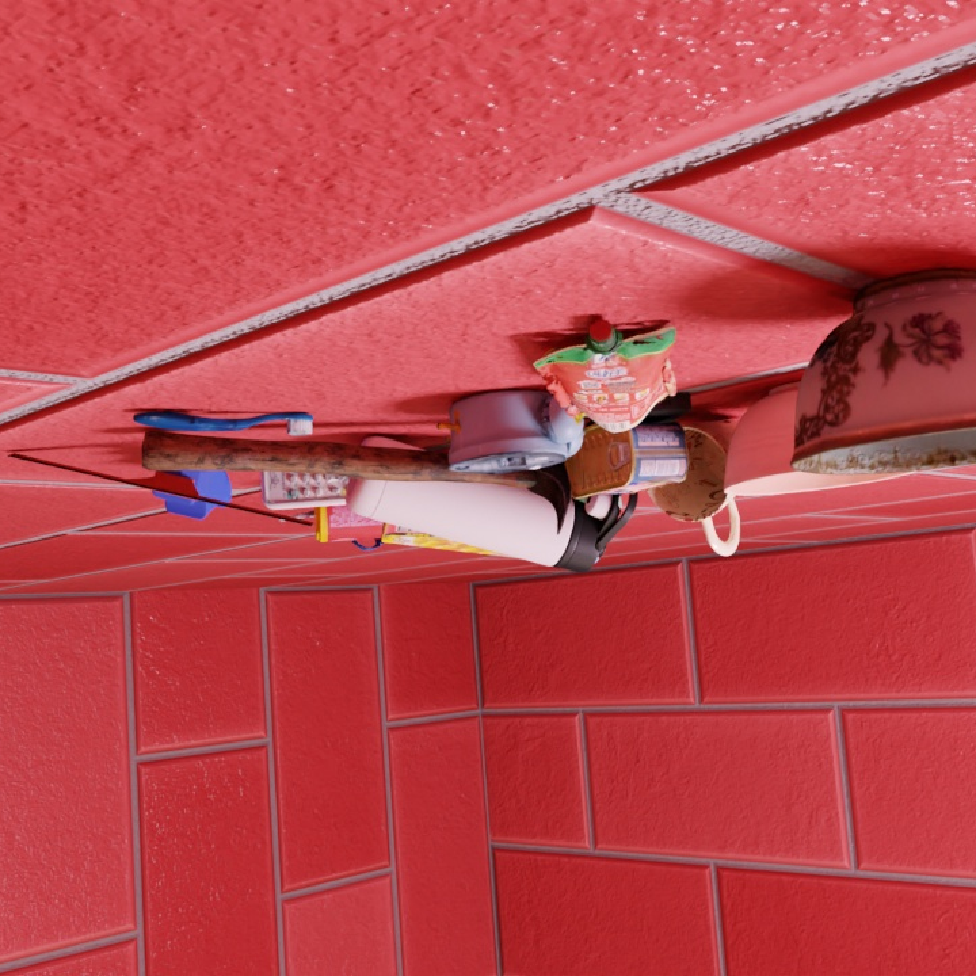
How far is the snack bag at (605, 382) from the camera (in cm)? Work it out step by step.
Edges: (536, 371), (674, 371)
True span across the view ~ 8.6 cm
Apparent span = 674 - 536 = 138 px
Focal length ~ 1240 px
Depth = focal length * true span / apparent span = 1240 * 8.6 / 138 = 77.3 cm
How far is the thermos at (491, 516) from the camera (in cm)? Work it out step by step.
Edges: (351, 481), (612, 536)
True span across the view ~ 22.7 cm
Apparent span = sqrt((612 - 351)**2 + (536 - 481)**2) = 267 px
Depth = focal length * true span / apparent span = 1240 * 22.7 / 267 = 105.4 cm
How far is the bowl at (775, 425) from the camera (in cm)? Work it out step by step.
Edges: (728, 495), (897, 474)
True span across the view ~ 13.2 cm
Apparent span = sqrt((897 - 728)**2 + (495 - 474)**2) = 170 px
Depth = focal length * true span / apparent span = 1240 * 13.2 / 170 = 96.3 cm
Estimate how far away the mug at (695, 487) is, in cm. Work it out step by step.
Edges: (706, 419), (718, 555)
True span across the view ~ 11.7 cm
Apparent span = sqrt((718 - 706)**2 + (555 - 419)**2) = 137 px
Depth = focal length * true span / apparent span = 1240 * 11.7 / 137 = 105.9 cm
